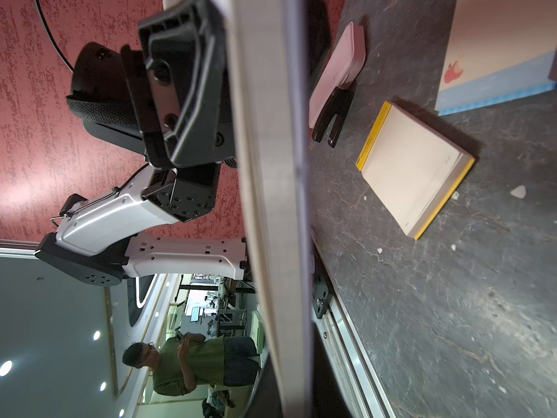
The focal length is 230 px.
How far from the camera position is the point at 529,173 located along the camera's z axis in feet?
0.496

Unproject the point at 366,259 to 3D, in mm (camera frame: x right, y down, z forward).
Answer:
(125, 66, 324)

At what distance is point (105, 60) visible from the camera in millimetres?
185

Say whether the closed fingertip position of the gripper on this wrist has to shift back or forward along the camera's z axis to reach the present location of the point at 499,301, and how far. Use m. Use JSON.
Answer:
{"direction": "forward", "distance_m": 0.065}

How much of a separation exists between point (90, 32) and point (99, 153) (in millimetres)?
255

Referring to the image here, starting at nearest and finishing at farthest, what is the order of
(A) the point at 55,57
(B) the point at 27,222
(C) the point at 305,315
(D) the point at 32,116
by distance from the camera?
(C) the point at 305,315
(A) the point at 55,57
(D) the point at 32,116
(B) the point at 27,222

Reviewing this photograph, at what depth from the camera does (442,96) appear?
21.8 cm

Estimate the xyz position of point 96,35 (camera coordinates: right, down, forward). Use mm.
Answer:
(-401, -358, 538)

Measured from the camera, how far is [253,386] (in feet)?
8.308

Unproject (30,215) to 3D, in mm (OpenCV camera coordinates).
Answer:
(-677, 17, 685)

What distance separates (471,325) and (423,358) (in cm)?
6.3

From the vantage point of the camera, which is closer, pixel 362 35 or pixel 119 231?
pixel 119 231

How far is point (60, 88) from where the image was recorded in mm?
572

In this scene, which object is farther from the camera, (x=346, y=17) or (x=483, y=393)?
(x=346, y=17)

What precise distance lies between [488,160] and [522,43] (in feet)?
0.257

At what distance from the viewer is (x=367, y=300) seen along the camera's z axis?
310 millimetres

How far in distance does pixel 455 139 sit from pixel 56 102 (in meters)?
0.804

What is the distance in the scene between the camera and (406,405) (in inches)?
9.09

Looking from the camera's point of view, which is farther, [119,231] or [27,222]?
[27,222]

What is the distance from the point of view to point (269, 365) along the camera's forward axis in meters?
0.070

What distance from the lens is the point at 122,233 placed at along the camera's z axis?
0.322 m

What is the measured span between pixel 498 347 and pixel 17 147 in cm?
94.8

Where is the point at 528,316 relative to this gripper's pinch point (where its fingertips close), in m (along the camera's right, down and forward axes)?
(0.157, 0.017, 0.049)

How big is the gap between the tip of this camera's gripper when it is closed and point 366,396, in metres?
0.281

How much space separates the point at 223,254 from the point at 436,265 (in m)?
0.330

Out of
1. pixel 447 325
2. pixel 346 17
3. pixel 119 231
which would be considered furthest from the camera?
pixel 346 17

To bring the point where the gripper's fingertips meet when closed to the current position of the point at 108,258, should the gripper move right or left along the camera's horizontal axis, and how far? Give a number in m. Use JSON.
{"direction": "left", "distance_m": 0.270}
